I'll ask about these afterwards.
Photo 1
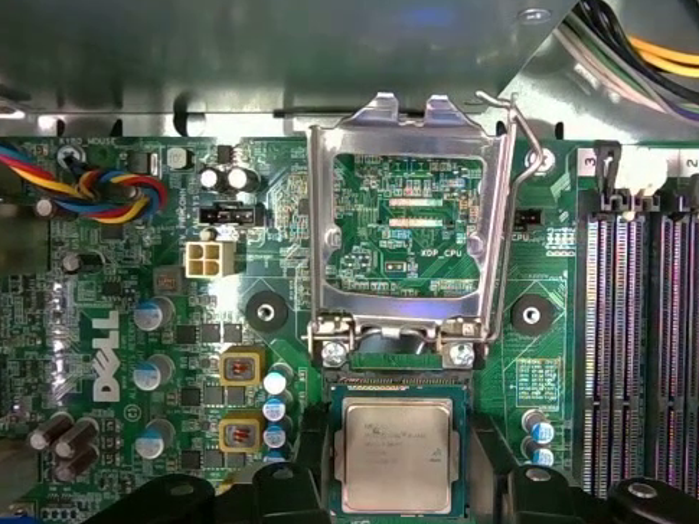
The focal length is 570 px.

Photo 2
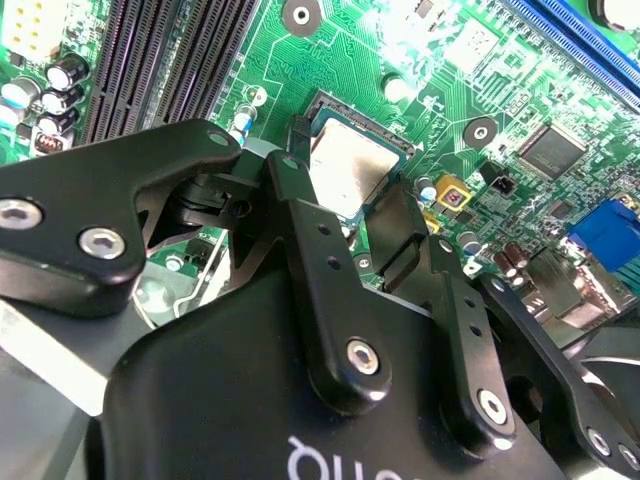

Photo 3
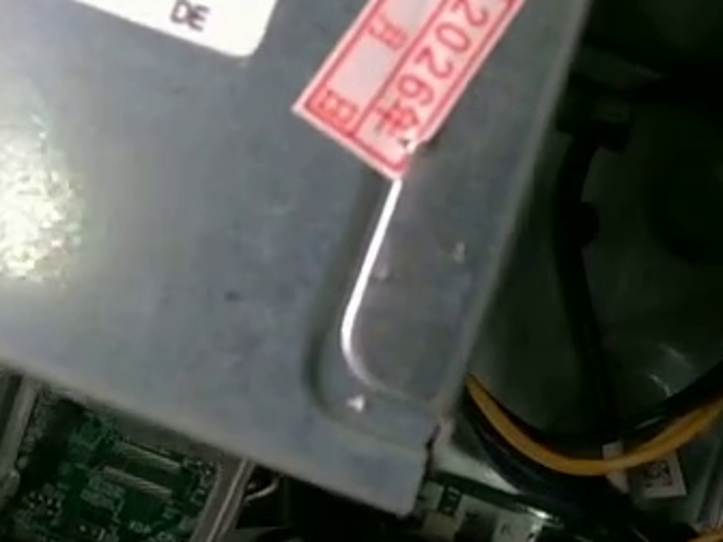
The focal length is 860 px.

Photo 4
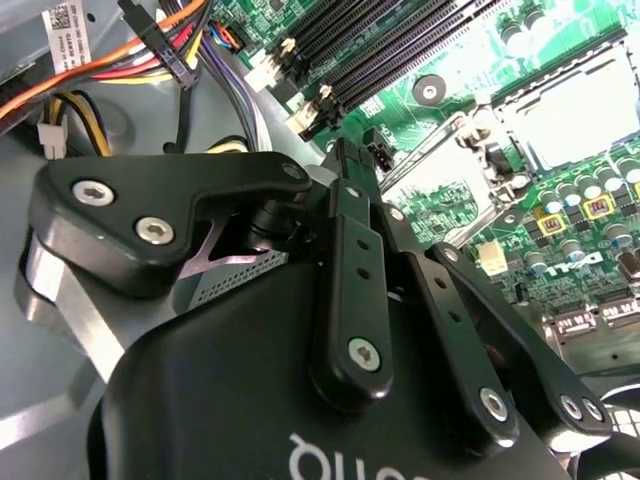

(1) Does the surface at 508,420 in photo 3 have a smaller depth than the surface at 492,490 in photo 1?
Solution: no
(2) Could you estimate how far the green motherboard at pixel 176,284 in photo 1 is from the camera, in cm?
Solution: 16 centimeters
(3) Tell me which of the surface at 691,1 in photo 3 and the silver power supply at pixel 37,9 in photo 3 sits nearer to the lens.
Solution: the silver power supply at pixel 37,9 in photo 3
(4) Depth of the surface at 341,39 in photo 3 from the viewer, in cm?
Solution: 4 centimeters
